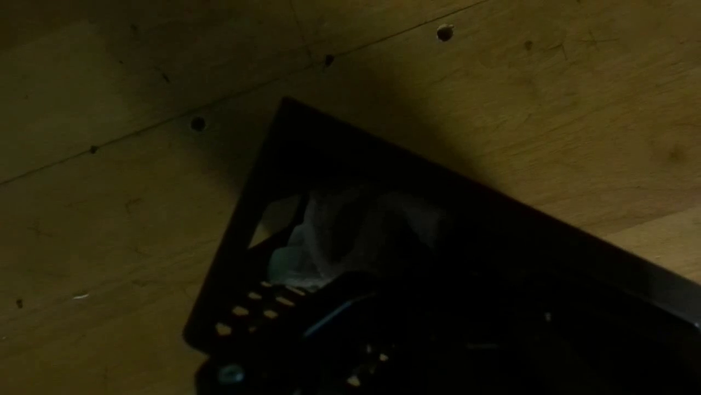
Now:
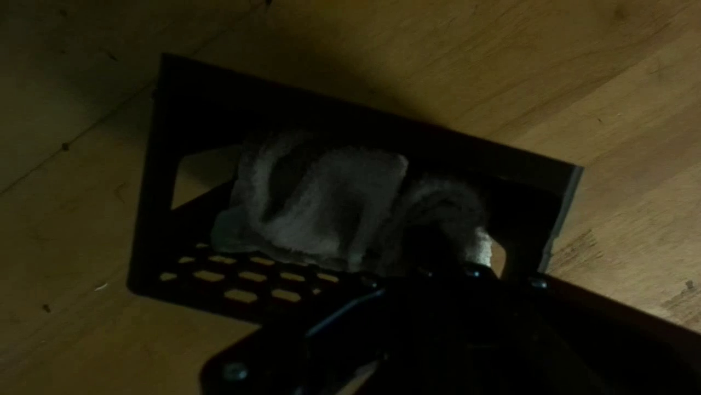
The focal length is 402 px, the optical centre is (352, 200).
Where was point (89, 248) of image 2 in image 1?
[82, 253]
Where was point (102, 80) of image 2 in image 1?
[148, 96]
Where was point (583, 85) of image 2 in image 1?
[625, 218]
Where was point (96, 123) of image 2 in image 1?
[130, 134]
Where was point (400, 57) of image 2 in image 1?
[442, 145]
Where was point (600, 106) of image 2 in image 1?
[639, 244]
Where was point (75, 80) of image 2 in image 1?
[124, 90]
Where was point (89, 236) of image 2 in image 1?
[86, 242]
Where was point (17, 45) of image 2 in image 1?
[82, 45]
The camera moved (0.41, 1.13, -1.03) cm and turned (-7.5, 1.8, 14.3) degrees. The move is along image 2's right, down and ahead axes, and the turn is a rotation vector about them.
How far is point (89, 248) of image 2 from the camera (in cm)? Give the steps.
Match in image 1: (82, 253)
Lens distortion: small
Corrected for the turn = (82, 253) rotated by (7.5, -1.8, -14.3) degrees = (84, 268)
Parallax in y = 268 - 248 = 20 px
Pixels from centre = 268 - 200 = 68 px
Depth = (focal length · move down - pixels from centre · move ahead) / parallax = (402 · 1.13 - 68 · (-1.03)) / 20 = (454.26 - (-70.04)) / 20 = 524.3 / 20 = 26.2 cm
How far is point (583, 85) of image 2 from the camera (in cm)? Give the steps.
Match in image 1: (625, 218)
Lens distortion: small
Corrected for the turn = (625, 218) rotated by (7.5, -1.8, -14.3) degrees = (600, 100)
Parallax in x = 600 - 583 = 17 px
Pixels from centre = 600 - 352 = 248 px
Depth = (focal length · move right - pixels from centre · move ahead) / parallax = (402 · 0.41 - 248 · (-1.03)) / 17 = (164.82 - (-255.44)) / 17 = 420.26 / 17 = 24.7 cm
